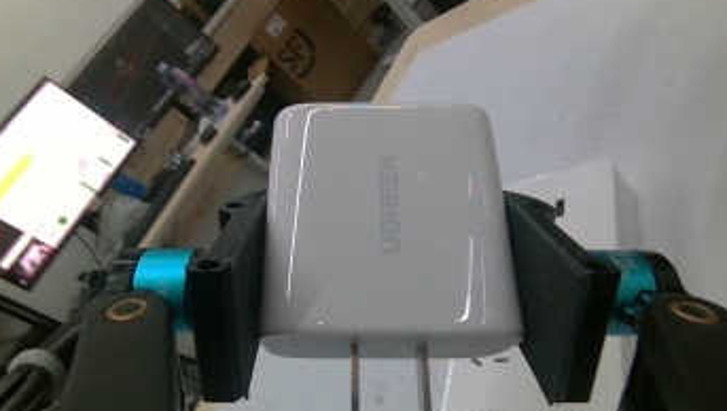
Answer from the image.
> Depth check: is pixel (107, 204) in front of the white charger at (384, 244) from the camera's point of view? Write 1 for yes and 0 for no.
0
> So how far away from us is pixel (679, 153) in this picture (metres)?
0.267 metres.
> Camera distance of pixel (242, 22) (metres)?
2.632 metres.
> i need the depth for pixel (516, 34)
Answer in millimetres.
471 millimetres.
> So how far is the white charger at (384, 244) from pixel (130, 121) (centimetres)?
182.9 centimetres.
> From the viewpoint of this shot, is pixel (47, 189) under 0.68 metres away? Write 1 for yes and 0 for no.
0
